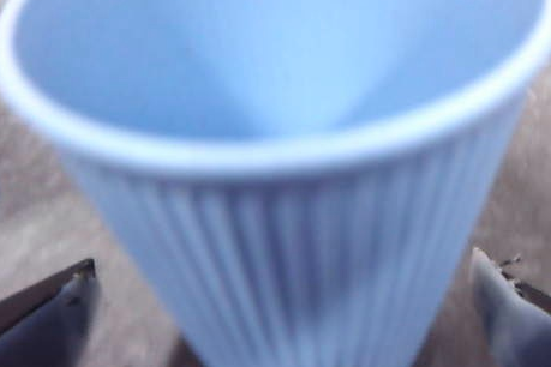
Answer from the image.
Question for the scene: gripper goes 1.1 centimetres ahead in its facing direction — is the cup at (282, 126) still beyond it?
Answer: Yep
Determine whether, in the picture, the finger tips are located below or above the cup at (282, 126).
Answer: Below
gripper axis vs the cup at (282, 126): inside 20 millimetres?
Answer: Nope
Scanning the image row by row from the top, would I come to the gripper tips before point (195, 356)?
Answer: Yep
